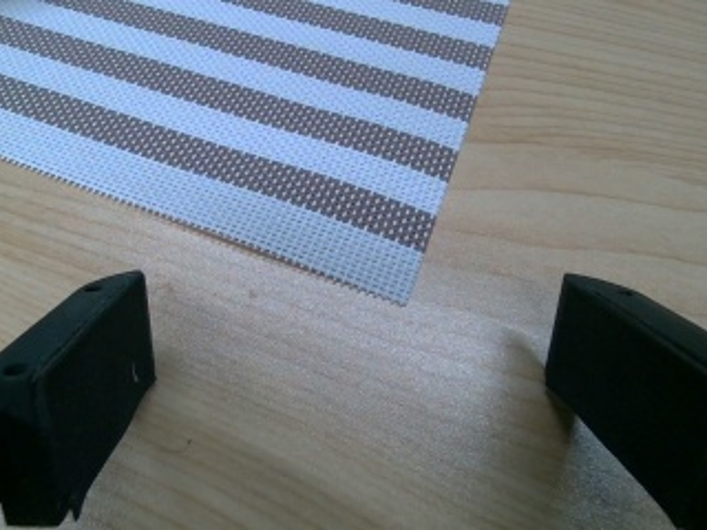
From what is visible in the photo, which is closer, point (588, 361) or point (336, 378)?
point (588, 361)

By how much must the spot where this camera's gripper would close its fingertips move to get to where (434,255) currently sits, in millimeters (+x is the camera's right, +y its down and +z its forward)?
(21, -9, 5)

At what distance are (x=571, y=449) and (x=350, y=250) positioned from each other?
0.202 feet

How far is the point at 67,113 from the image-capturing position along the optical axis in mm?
129

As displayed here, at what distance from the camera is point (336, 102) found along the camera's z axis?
13.8 cm

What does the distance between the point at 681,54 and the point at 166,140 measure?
161mm

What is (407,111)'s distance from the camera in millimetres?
139

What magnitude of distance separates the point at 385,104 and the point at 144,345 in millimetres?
94

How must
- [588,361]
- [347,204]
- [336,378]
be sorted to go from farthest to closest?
[347,204]
[336,378]
[588,361]

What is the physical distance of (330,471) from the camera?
92 millimetres

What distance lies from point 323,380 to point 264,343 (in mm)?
15

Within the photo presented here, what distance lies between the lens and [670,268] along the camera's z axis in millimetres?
122

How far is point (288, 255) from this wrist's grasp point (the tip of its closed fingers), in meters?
0.016

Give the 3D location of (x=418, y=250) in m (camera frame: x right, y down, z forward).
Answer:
(0.015, -0.003, 0.117)

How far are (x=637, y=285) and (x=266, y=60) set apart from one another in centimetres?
11.8

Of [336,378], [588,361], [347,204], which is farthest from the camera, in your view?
[347,204]

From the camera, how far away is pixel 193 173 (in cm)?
12.2

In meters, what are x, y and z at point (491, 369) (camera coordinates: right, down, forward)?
(0.029, 0.022, 0.105)

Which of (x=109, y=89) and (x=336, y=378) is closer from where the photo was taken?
(x=336, y=378)

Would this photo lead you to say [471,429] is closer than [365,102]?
Yes

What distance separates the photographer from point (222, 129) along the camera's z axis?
0.130 meters

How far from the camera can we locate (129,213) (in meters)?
0.115

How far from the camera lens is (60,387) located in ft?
0.187

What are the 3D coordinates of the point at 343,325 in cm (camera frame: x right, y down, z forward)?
(-0.2, 1.3, 10.6)

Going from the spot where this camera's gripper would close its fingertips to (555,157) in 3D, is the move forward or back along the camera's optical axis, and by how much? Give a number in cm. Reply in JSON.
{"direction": "forward", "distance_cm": 2.3}

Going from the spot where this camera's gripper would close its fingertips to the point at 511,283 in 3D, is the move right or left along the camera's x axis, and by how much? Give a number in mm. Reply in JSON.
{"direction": "right", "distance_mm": 38}

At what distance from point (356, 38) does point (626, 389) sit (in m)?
0.126
